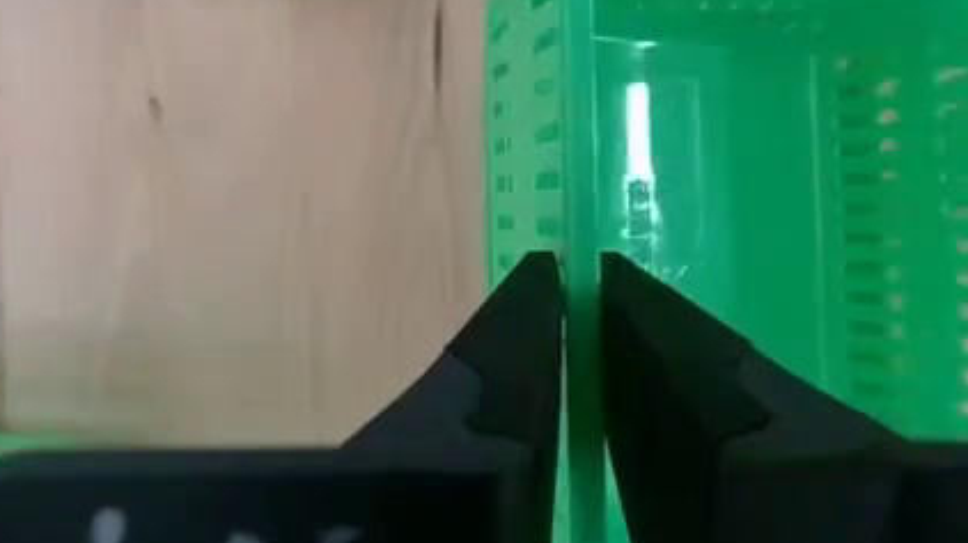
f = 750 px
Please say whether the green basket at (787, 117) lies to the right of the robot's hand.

yes

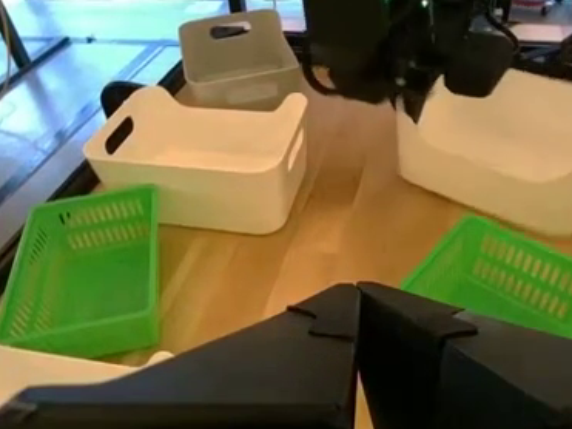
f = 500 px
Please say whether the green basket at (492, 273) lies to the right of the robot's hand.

yes

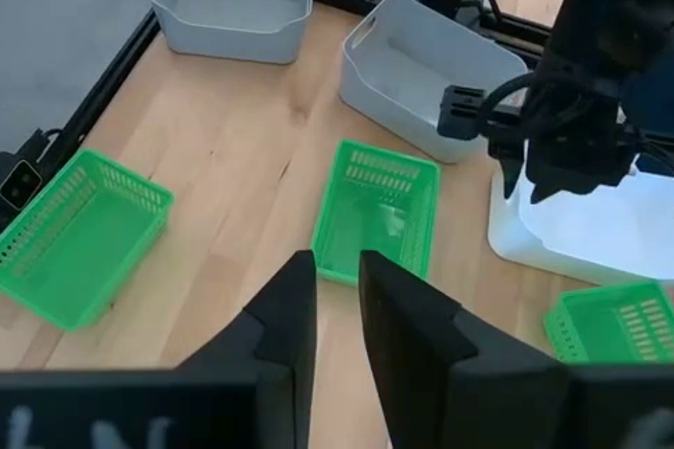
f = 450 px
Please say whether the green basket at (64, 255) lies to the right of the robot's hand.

no

